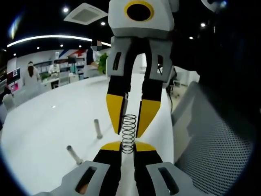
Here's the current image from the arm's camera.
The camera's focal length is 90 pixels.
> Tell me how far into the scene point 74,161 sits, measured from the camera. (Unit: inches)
About 5.0 inches
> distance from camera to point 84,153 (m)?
About 0.156 metres
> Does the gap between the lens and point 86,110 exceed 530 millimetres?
No
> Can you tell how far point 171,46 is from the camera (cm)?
About 8.7 centimetres
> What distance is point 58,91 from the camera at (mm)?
About 652 millimetres
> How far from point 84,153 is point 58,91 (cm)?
About 82.3 centimetres
